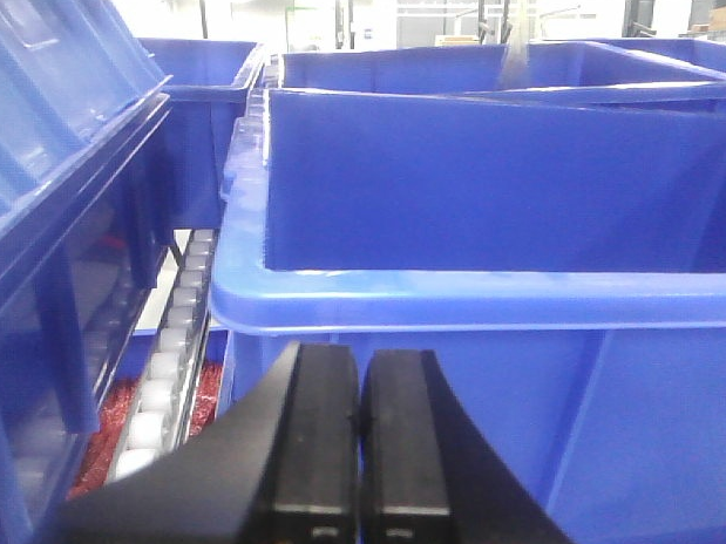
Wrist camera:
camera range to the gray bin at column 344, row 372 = Not in this picture.
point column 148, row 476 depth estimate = 2.8 in.
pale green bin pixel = Not in this picture.
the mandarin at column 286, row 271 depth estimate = Not in frame.
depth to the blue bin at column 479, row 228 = 22.0 in.
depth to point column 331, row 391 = 4.2 in.
